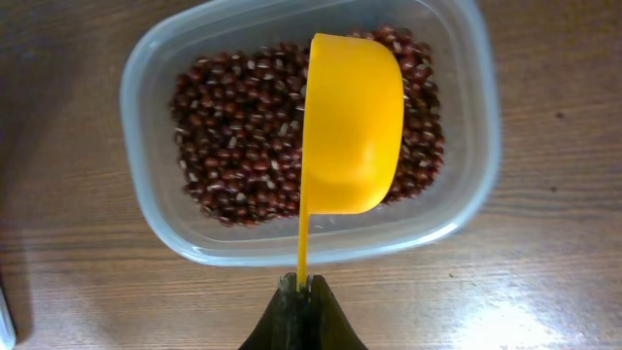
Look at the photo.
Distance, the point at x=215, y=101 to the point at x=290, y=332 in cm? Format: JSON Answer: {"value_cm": 13.2}
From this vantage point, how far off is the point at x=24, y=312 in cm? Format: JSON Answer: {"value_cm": 26.2}
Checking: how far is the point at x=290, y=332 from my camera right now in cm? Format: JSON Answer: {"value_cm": 6.1}
